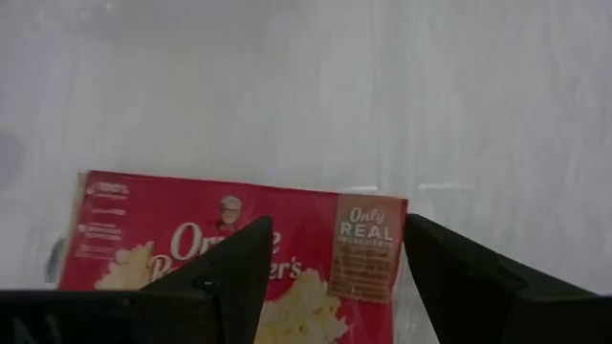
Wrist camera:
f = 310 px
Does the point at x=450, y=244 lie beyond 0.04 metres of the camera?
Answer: Yes
